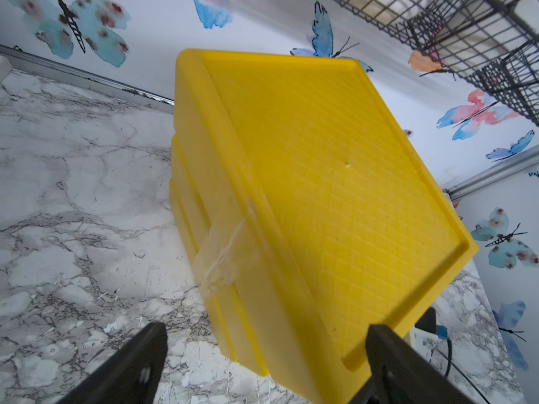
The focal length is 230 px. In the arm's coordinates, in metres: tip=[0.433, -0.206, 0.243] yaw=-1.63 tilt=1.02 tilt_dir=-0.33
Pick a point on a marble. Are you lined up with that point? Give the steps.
Marble: pixel (64, 264)
Spot straight below the gripper: (190, 336)
Gap right in the image: about -0.149 m
Gap up in the image: about 0.067 m
Image right, in the arm's axes = (cos(yaw), sin(yaw)) = (cos(-1.63), sin(-1.63)) = (-0.059, -0.998)
Image up, in the arm's axes = (-sin(yaw), cos(yaw)) = (0.998, -0.059)
Move = gap right * image right + gap up * image up = -0.149 * (-0.059, -0.998) + 0.067 * (0.998, -0.059) = (0.076, 0.145) m
Target = tip + move = (0.433, -0.206) + (0.076, 0.145) = (0.509, -0.061) m
Length of the move = sqrt(0.076^2 + 0.145^2) = 0.164 m
Lined up (within 0.02 m)? 0.164 >= 0.02, so no
